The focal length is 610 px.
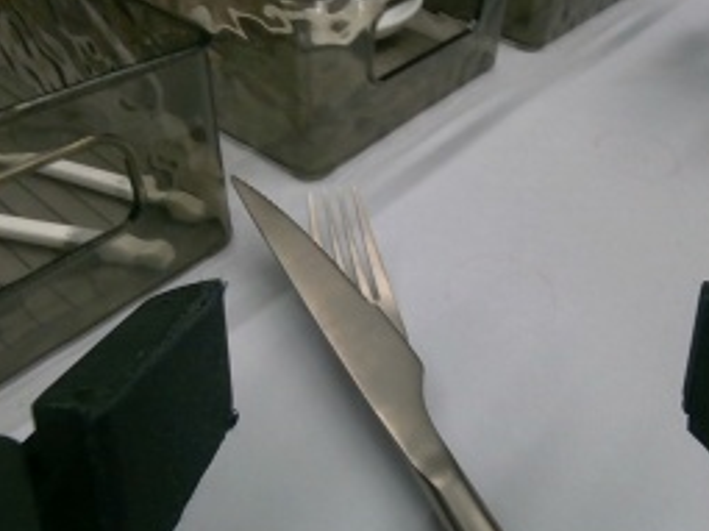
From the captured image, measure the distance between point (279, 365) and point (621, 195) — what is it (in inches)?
6.46

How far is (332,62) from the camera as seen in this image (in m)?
0.226

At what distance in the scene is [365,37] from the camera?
0.230m

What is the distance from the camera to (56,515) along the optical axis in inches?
2.65

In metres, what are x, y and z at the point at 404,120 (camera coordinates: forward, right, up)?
(0.283, 0.024, 0.068)

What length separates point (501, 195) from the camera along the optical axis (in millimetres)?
251

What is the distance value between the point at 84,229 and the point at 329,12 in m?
0.114

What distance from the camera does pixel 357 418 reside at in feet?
0.585

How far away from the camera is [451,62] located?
29.0cm

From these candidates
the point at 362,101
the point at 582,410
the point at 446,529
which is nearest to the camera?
the point at 446,529

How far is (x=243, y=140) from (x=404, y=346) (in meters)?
0.136

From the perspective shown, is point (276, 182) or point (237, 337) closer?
point (237, 337)

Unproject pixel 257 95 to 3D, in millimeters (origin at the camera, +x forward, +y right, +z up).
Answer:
(244, -38, 67)

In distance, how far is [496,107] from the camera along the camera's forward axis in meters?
0.300

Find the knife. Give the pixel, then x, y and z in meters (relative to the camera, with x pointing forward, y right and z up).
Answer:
[354,318], at (0.183, 0.000, -0.016)

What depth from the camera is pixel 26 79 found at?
0.291 metres

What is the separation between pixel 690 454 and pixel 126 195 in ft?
0.701

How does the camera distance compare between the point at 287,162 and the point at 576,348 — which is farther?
the point at 287,162
